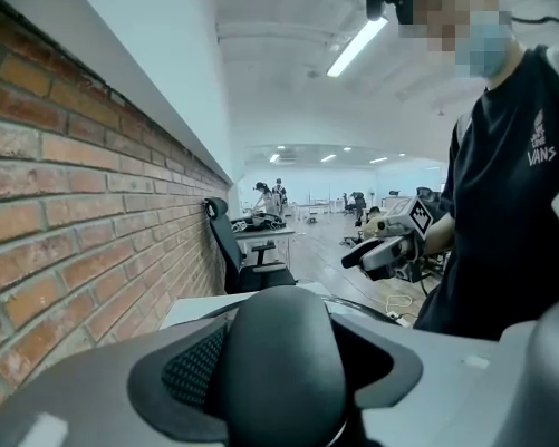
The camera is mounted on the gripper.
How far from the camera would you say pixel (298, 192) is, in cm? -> 576.6 centimetres
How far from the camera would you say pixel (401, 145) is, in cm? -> 331.1 centimetres
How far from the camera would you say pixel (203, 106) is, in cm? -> 80.1 centimetres
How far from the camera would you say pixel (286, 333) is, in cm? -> 8.4 centimetres
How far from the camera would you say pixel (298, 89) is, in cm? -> 277.5 centimetres
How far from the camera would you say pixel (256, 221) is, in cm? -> 198.8 centimetres
